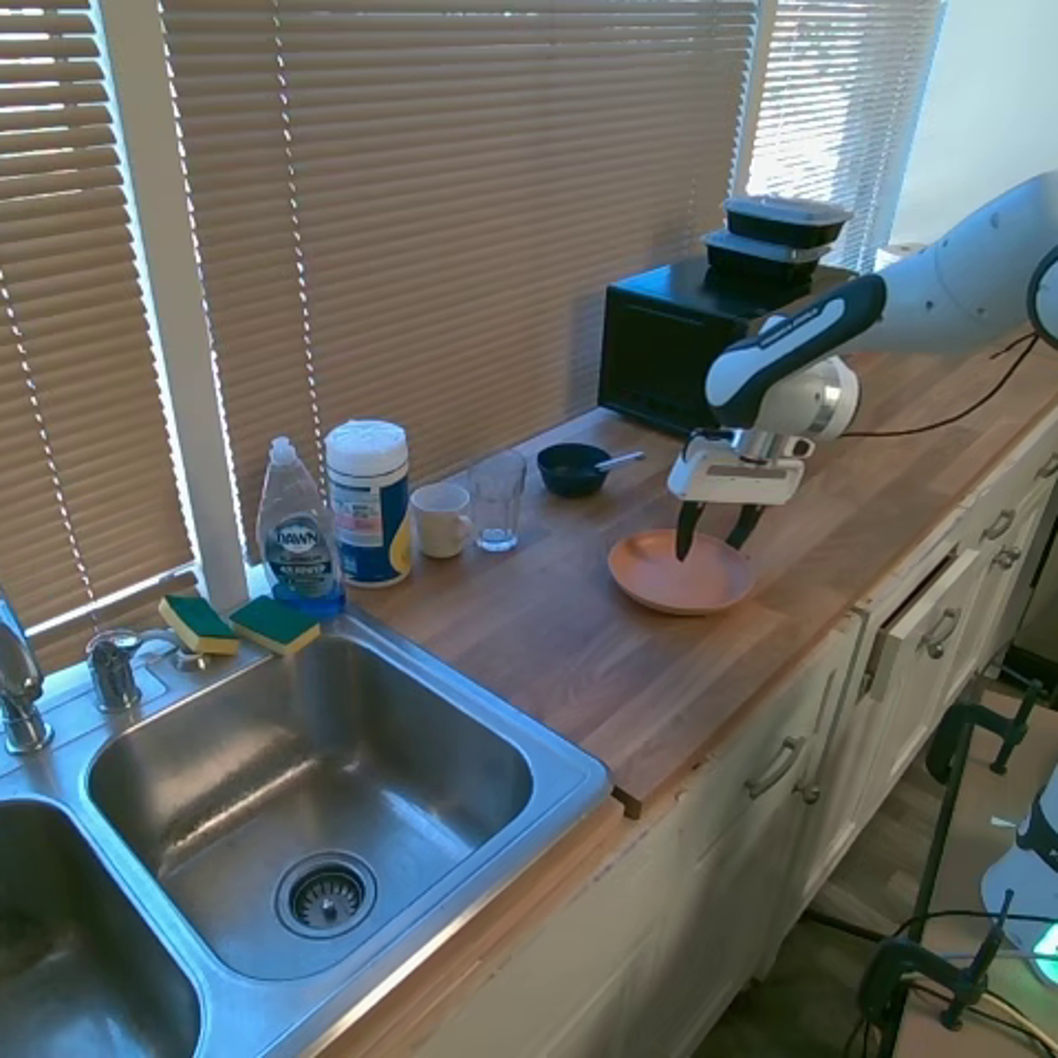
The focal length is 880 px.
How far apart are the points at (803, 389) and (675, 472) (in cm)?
20.4
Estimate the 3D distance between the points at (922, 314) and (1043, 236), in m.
0.117
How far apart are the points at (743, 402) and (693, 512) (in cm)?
22.7
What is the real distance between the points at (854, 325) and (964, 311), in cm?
9.3
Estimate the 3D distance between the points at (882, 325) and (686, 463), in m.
0.330
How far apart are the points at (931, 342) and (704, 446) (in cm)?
32.9
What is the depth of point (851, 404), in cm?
101.1
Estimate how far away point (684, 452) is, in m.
1.133
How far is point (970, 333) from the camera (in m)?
0.809
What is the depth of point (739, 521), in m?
1.238
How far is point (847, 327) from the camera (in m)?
0.860
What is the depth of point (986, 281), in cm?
76.0
